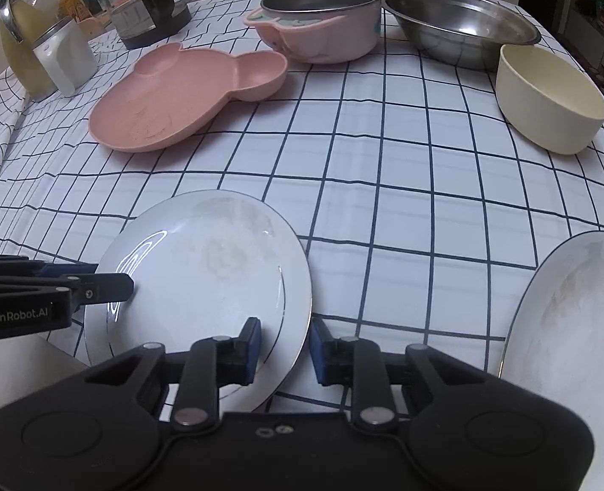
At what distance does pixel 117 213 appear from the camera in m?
0.239

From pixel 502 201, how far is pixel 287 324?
172 mm

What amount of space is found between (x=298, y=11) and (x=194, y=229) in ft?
0.690

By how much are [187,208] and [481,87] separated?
0.298m

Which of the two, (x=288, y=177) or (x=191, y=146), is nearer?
(x=288, y=177)

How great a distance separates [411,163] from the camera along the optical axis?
21.8 cm

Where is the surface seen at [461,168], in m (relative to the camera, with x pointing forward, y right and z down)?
(0.210, 0.119, -0.057)

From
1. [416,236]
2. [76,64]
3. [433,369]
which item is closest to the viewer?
[433,369]

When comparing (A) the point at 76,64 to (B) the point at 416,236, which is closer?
(B) the point at 416,236

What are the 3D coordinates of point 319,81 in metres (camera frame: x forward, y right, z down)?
(0.281, 0.018, -0.161)

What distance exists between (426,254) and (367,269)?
1.52 inches

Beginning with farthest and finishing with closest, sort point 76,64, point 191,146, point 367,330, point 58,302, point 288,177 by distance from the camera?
point 76,64 > point 191,146 > point 288,177 > point 367,330 > point 58,302

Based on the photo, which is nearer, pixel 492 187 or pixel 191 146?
pixel 492 187

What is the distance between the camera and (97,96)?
1.203 feet

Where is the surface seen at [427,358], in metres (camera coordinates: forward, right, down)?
(0.082, 0.037, 0.032)

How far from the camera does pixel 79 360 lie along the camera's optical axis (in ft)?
0.587

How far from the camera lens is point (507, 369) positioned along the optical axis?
11.8cm

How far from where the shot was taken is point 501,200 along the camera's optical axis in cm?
19.3

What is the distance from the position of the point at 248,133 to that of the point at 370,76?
13.5 cm

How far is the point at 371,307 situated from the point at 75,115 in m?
0.484

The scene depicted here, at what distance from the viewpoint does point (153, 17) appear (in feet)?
1.243

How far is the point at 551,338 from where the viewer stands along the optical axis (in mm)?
134

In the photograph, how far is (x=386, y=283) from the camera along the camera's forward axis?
0.179m
